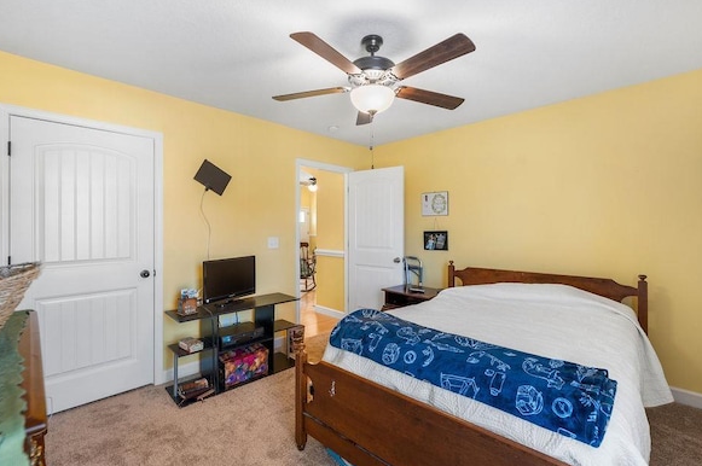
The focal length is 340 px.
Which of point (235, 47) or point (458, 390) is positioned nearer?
point (458, 390)

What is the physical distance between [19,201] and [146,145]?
3.01 ft

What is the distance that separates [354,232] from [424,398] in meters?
3.03

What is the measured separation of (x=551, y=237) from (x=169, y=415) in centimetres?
352

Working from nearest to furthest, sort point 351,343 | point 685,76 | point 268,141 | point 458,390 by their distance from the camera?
point 458,390, point 351,343, point 685,76, point 268,141

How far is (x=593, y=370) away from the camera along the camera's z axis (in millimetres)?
1327

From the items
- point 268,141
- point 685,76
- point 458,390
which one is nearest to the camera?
point 458,390

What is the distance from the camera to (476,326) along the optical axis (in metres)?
2.15

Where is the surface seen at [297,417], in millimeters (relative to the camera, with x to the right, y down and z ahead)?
(-318, 1113, 2056)

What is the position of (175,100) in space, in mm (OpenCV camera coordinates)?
(-1558, -1180, 3039)

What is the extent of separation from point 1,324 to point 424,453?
1.45 m

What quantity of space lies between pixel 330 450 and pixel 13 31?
3.12m

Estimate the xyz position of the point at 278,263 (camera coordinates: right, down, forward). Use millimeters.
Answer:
(-801, 342, 3775)

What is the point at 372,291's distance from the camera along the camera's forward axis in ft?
13.8

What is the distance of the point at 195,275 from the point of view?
10.3 feet

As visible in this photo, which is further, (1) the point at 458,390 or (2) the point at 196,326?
(2) the point at 196,326

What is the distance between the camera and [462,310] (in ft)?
8.33

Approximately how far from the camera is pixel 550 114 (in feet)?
10.2

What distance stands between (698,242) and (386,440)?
2.73m

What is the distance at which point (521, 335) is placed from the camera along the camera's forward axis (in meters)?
1.97

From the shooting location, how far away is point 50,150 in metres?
2.49

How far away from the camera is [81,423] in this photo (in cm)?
240

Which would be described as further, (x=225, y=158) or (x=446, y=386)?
(x=225, y=158)
